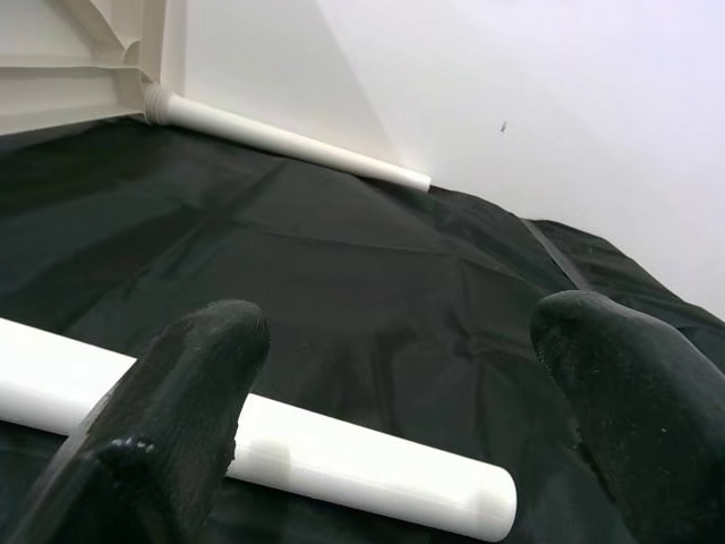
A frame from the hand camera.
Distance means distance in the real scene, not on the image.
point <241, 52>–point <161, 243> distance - 400 millimetres
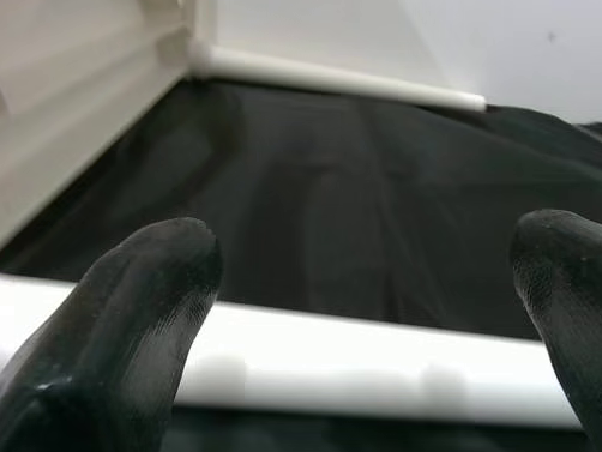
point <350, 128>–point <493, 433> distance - 367 millimetres
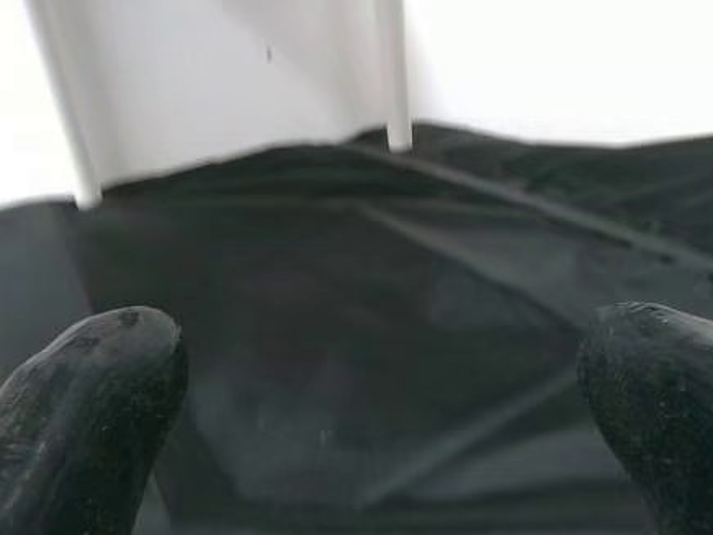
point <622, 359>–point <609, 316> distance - 7 millimetres
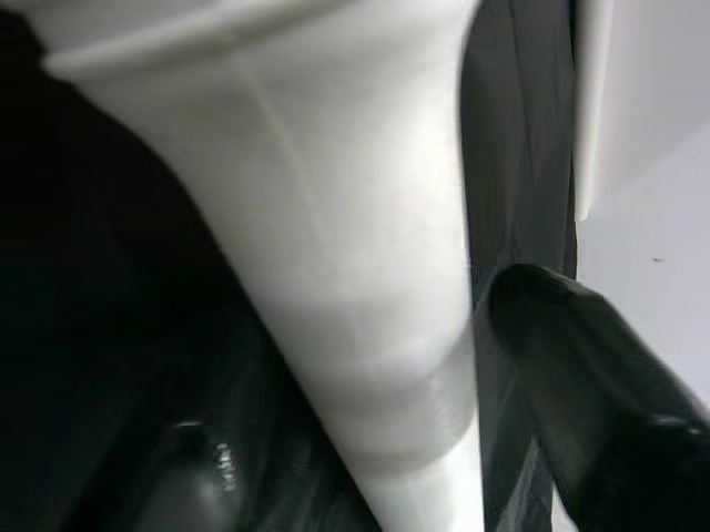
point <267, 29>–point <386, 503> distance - 98 millimetres
